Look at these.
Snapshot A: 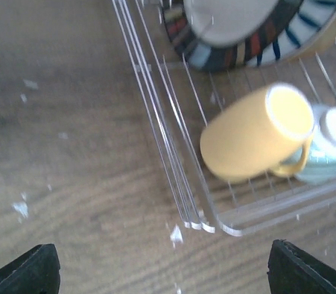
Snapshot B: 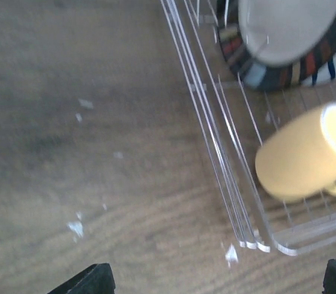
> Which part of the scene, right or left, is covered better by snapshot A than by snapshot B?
Right.
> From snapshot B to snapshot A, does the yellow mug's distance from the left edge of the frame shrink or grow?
Shrink.
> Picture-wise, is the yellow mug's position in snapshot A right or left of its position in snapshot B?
Left.
